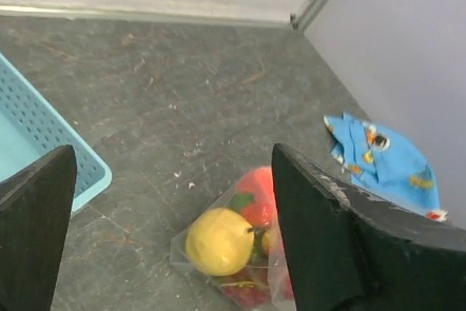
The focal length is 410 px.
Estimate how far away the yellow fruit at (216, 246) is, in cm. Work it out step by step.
Physical size: about 7.7 cm
Opposite edges: (195, 267), (244, 219)
Apparent size = sqrt((244 - 195)^2 + (267 - 219)^2) = 69 px
Depth = focal length * physical size / apparent size = 410 * 7.7 / 69 = 45.8 cm
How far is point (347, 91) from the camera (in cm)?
91.9
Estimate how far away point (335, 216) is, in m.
0.089
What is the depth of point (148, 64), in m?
0.712
